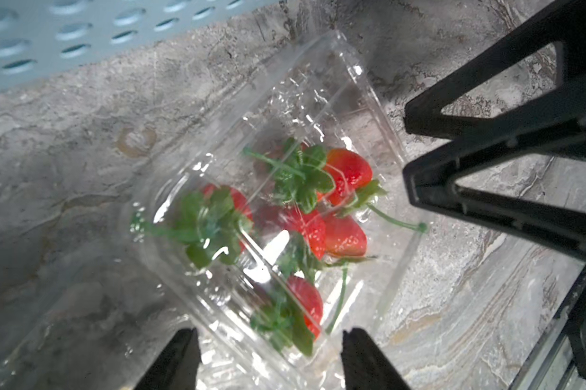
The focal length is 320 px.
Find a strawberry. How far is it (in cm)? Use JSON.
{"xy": [345, 237], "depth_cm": 14.6}
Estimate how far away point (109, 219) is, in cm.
11.8
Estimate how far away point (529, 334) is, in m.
0.26
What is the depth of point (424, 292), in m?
0.20
